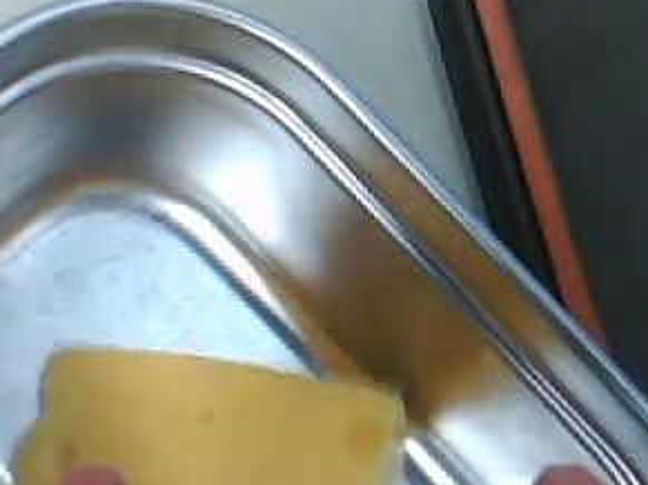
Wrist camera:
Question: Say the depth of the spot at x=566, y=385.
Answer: I'd estimate 17.6 cm.

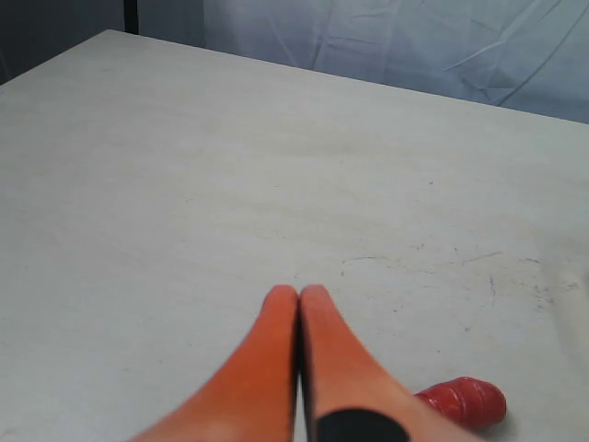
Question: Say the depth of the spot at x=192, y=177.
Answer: I'd estimate 43.2 cm.

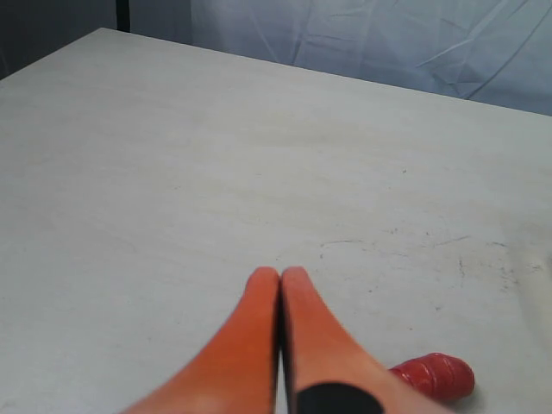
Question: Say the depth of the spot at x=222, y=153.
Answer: I'd estimate 45.7 cm.

